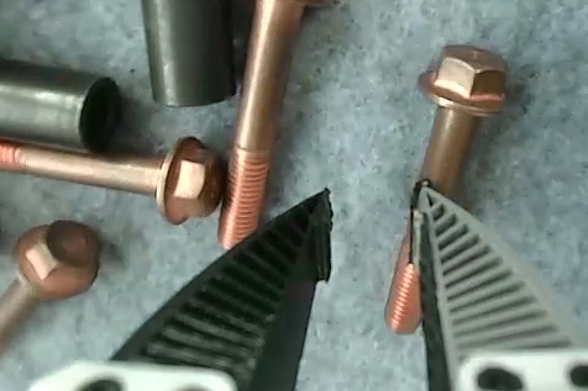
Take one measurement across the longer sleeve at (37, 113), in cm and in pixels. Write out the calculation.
Real span: about 1.8 cm
Endpoints: (33, 143), (46, 65)
Span in the image = sqrt((46 - 33)^2 + (143 - 65)^2) = 79 px
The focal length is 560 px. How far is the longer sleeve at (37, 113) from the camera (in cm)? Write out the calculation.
Distance from the camera = focal length * real span / span in the image = 560 * 1.8 / 79 = 12.8 cm
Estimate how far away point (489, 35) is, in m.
0.123
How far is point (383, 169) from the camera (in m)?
0.135
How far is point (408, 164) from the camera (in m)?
0.134
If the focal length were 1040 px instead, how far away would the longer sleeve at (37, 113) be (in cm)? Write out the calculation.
Distance from the camera = focal length * real span / span in the image = 1040 * 1.8 / 79 = 23.7 cm
